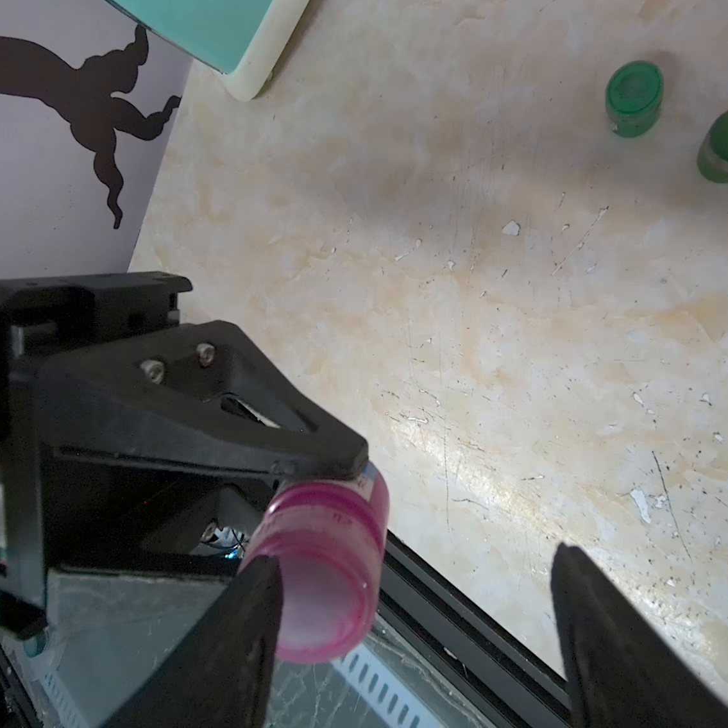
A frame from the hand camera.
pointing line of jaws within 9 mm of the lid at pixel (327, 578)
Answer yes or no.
no
